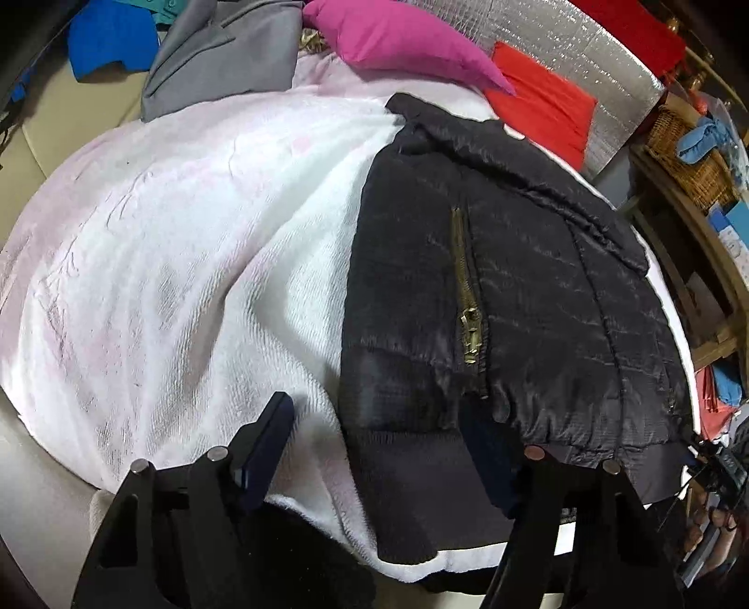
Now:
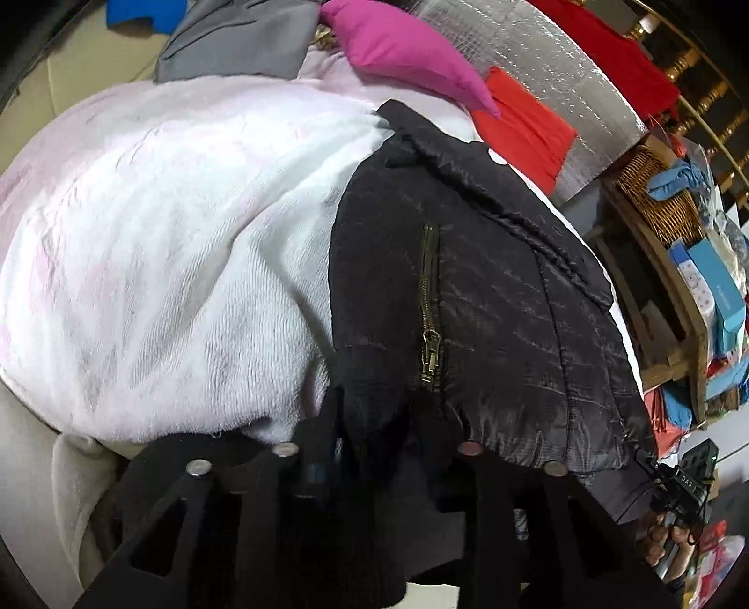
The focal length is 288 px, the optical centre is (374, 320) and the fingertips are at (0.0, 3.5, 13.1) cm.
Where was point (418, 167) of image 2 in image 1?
[436, 153]
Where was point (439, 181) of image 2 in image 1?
[460, 165]
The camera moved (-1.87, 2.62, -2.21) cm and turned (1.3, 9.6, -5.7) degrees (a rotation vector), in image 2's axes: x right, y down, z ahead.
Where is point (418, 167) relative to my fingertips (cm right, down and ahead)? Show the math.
Same point in image 1: (436, 153)
Lens distortion: too large to triangulate
Depth by eye: about 27.2 cm
Right of the camera: about 4.7 cm
Down from the camera: about -16.3 cm
From the fingertips = (right, down, depth) - fingertips = (4.7, -16.3, 27.2) - (0.0, 3.5, 13.1) = (4.7, -19.8, 14.1) cm
Between the fingers? no
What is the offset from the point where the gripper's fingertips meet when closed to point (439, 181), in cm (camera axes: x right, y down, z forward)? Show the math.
Same point in image 1: (460, 165)
Lens distortion: too large to triangulate
Depth by eye: about 28.0 cm
Right of the camera: about 7.0 cm
Down from the camera: about -15.1 cm
From the fingertips = (right, down, depth) - fingertips = (7.0, -15.1, 28.0) - (0.0, 3.5, 13.1) = (7.0, -18.6, 14.9) cm
Between the fingers? no
